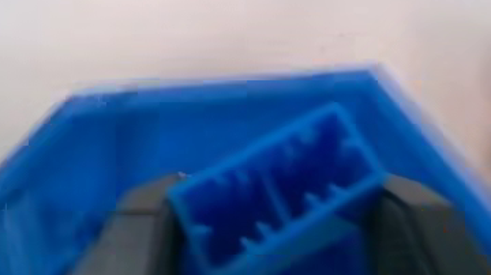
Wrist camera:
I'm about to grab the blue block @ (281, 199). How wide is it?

Around 2.1 centimeters

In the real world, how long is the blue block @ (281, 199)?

Around 3.3 centimeters

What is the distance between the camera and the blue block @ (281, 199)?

Around 9.2 centimeters

